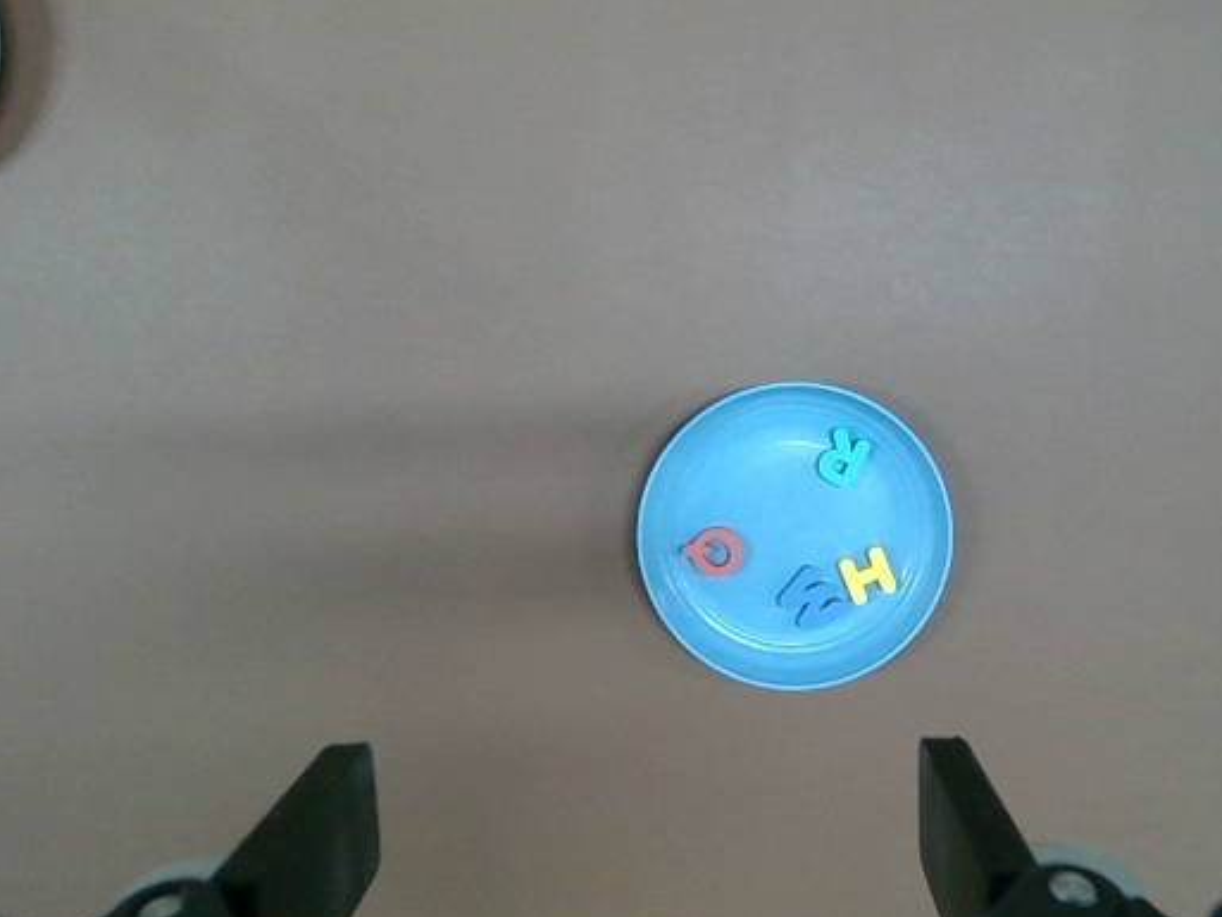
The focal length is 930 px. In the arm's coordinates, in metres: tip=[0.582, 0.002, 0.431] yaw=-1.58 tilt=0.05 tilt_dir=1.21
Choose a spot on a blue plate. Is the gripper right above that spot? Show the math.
Blue plate: pixel (796, 515)
Where the gripper would land: (719, 445)
Offset right in the image: about 0.049 m
Offset up in the image: about -0.046 m
Image right, in the arm's axes = (cos(yaw), sin(yaw)) = (cos(-1.58), sin(-1.58)) = (-0.009, -1.000)
Image up, in the arm's axes = (-sin(yaw), cos(yaw)) = (1.000, -0.009)
Move = offset right * image right + offset up * image up = 0.049 * (-0.009, -1.000) + (-0.046) * (1.000, -0.009) = (-0.046, -0.049) m
New position = tip + move = (0.582, 0.002) + (-0.046, -0.049) = (0.536, -0.047) m
Length of the move = sqrt((-0.046)^2 + (-0.049)^2) = 0.067 m
Lined up (within 0.02 m)? 0.067 >= 0.02, so no
